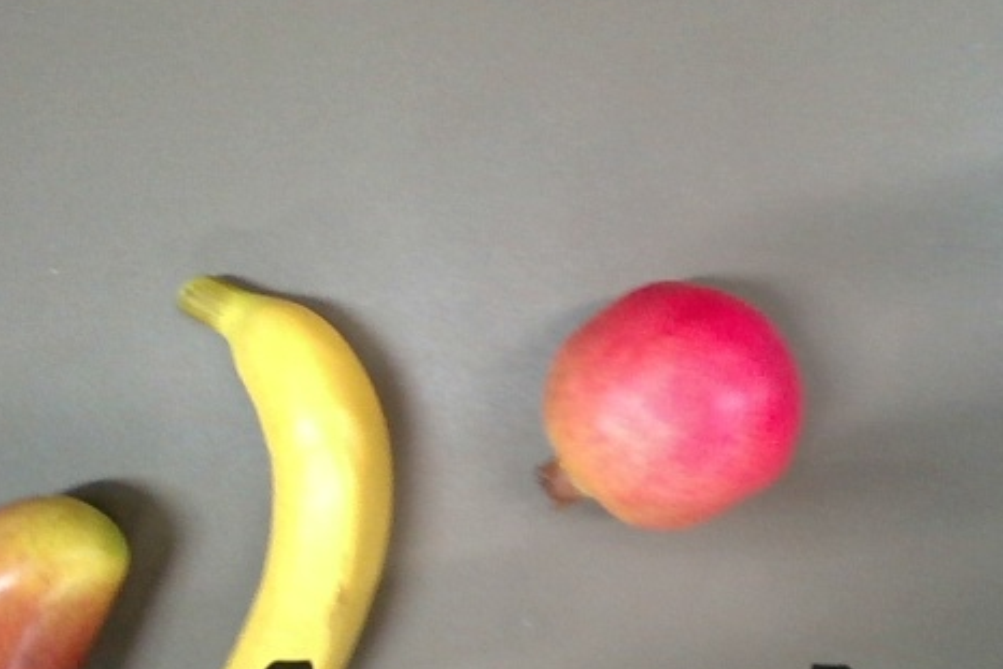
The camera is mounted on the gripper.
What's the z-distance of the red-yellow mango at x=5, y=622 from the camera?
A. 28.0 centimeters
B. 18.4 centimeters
A
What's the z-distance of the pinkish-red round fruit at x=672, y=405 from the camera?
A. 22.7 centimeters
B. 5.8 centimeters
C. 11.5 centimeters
A
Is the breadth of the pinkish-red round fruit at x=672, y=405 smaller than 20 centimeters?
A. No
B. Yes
B
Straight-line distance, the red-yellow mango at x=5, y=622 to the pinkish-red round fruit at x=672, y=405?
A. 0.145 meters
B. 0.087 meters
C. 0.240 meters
C
